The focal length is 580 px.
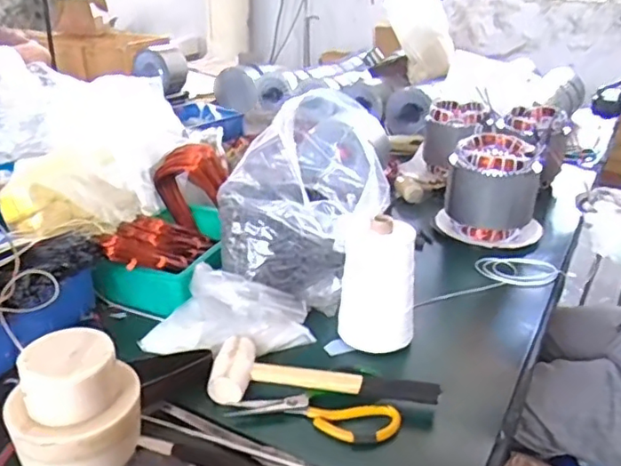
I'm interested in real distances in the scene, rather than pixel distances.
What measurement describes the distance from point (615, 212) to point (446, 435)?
0.55 meters

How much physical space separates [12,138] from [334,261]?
2.130 ft

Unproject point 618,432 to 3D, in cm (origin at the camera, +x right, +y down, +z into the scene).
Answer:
(50.9, 32.9, 96.2)

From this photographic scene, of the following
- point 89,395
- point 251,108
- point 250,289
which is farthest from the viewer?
point 251,108

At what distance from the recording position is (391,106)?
1.82m

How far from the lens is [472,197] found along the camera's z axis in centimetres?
109.8

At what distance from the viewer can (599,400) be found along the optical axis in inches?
39.51

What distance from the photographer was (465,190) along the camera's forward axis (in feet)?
3.61

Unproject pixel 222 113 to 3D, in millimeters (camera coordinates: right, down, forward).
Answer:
(-261, -355, 1730)

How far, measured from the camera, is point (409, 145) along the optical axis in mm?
1704

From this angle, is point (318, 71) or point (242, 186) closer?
point (242, 186)

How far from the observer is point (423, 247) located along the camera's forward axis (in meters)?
1.09

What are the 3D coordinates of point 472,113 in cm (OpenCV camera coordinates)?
(38.4, -28.4, 138.4)

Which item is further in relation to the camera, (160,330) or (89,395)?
(160,330)

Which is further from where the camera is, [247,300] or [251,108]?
[251,108]

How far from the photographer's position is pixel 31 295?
67.6 cm

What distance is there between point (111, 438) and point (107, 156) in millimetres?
684

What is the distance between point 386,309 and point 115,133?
681mm

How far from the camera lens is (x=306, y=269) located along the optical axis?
31.77 inches

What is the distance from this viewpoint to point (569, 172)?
147.1 cm

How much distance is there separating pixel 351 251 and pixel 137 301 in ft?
1.07

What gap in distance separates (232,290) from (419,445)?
0.964ft

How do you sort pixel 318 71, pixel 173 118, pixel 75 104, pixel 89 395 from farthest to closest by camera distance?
pixel 318 71
pixel 173 118
pixel 75 104
pixel 89 395
